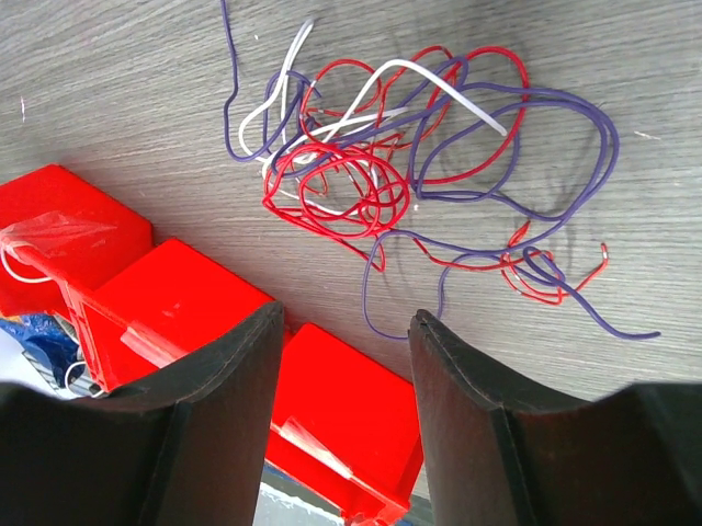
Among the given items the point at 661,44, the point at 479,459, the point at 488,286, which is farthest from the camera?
the point at 488,286

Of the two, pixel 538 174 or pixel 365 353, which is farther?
pixel 365 353

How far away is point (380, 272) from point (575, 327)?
0.338ft

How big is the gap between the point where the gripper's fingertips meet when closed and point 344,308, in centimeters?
13.0

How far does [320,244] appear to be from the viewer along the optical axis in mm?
254

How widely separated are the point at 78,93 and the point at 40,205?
8.4cm

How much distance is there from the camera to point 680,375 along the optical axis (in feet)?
0.641

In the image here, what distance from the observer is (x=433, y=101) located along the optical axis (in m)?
0.164

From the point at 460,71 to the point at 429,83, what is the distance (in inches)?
0.58

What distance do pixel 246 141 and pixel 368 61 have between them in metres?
0.087

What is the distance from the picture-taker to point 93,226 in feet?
0.987

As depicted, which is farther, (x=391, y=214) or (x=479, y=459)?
(x=391, y=214)

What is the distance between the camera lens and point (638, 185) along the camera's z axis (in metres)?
0.159

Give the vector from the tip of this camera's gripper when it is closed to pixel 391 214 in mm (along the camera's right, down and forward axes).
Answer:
(22, -42, 69)

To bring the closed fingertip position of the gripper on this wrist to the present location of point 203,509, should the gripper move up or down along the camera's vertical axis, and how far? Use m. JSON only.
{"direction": "down", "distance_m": 0.026}

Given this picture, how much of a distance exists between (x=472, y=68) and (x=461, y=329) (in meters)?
0.138

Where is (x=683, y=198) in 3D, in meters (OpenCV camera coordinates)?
(0.120, -0.023, 0.154)

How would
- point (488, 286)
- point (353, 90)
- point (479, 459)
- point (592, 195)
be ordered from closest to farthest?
point (479, 459)
point (592, 195)
point (353, 90)
point (488, 286)

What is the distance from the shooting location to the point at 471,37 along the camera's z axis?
0.512 ft

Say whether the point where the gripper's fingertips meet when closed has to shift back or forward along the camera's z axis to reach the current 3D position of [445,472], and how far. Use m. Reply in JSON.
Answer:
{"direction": "back", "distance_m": 0.058}

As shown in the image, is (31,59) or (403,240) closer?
(403,240)

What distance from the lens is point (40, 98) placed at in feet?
0.980

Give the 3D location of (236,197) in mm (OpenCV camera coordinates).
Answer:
(-72, -40, 265)

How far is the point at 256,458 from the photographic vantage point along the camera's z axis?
0.360 ft

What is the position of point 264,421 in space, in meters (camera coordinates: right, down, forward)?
(-0.024, 0.044, 0.119)

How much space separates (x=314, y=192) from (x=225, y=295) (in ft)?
0.367

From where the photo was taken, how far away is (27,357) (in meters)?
0.757
